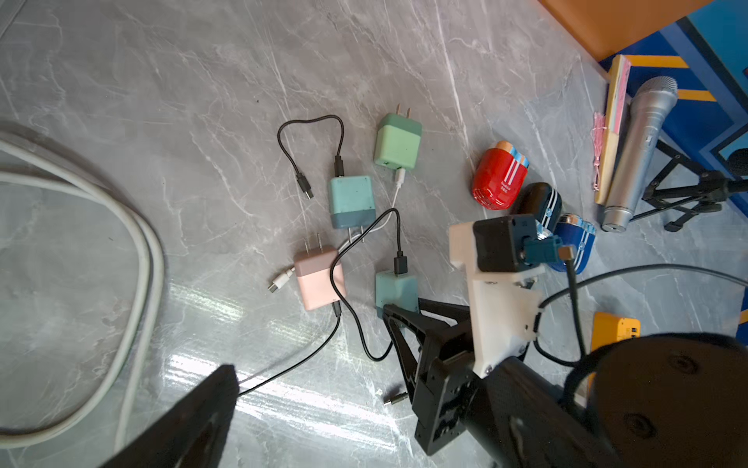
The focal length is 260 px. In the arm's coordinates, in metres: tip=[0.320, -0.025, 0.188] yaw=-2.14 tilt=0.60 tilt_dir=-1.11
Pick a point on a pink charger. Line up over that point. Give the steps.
Pink charger: at (319, 279)
Going straight down, the gripper lands at: (311, 296)
Error right in the image ~ 0.007 m
Error up in the image ~ 0.014 m
Image right, in the arm's axes = (cos(yaw), sin(yaw)) = (cos(-2.14), sin(-2.14)) = (-0.539, -0.842)
Image up, in the arm's axes = (-sin(yaw), cos(yaw)) = (0.842, -0.539)
Move = error right * image right + error up * image up = 0.007 * (-0.539, -0.842) + 0.014 * (0.842, -0.539) = (0.008, -0.013) m
Goal = tip + move = (0.320, -0.025) + (0.008, -0.013) = (0.328, -0.038) m
Distance to move = sqrt(0.008**2 + (-0.013)**2) = 0.015 m
Already lined up (within 0.02 m)? 0.015 < 0.02, so yes
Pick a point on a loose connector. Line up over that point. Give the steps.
Loose connector: at (394, 400)
Going straight down, the gripper lands at: (311, 296)
Error right in the image ~ 0.092 m
Error up in the image ~ -0.117 m
Image right, in the arm's axes = (cos(yaw), sin(yaw)) = (cos(-2.14), sin(-2.14)) = (-0.539, -0.842)
Image up, in the arm's axes = (-sin(yaw), cos(yaw)) = (0.842, -0.539)
Move = error right * image right + error up * image up = 0.092 * (-0.539, -0.842) + (-0.117) * (0.842, -0.539) = (-0.148, -0.014) m
Goal = tip + move = (0.320, -0.025) + (-0.148, -0.014) = (0.172, -0.039) m
Distance to move = sqrt((-0.148)**2 + (-0.014)**2) = 0.149 m
Already lined up (within 0.02 m)? 0.149 >= 0.02, so no
